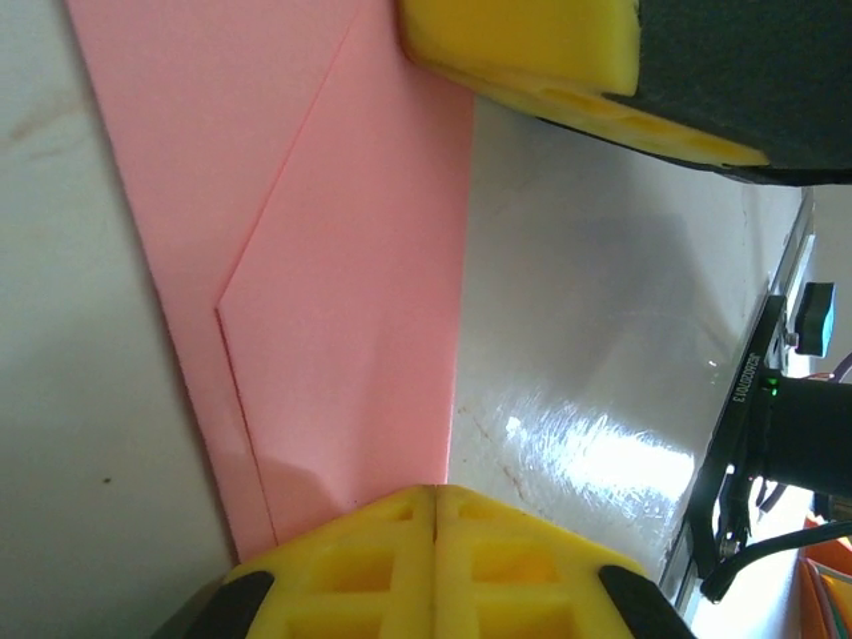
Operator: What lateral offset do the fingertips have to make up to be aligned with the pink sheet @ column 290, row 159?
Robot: left by 2.1 cm
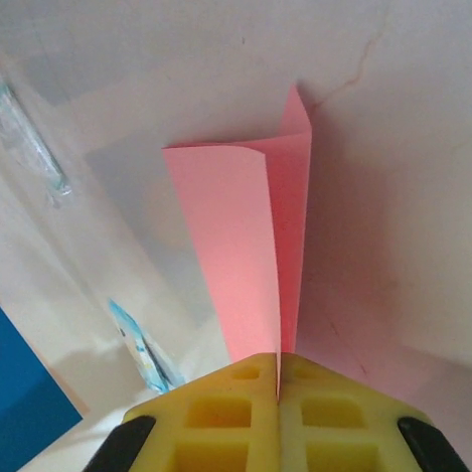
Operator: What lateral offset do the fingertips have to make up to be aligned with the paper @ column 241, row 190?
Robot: left by 1.0 cm
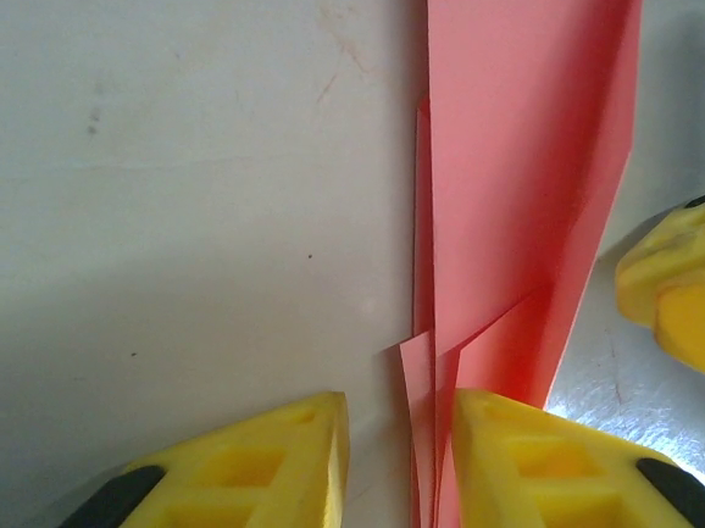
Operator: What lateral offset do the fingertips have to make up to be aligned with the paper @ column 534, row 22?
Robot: right by 3.0 cm
